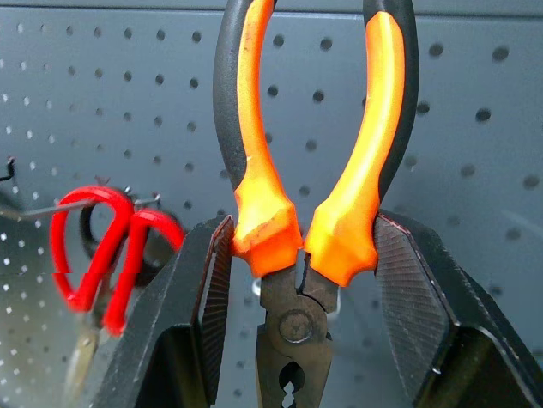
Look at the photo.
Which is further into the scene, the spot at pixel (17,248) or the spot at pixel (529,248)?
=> The spot at pixel (17,248)
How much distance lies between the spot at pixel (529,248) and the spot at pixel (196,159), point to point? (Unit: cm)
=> 18.6 centimeters
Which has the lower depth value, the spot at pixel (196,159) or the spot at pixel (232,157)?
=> The spot at pixel (232,157)
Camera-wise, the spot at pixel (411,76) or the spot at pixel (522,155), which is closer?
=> The spot at pixel (411,76)
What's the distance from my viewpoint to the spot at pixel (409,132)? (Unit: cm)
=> 8.8 centimeters
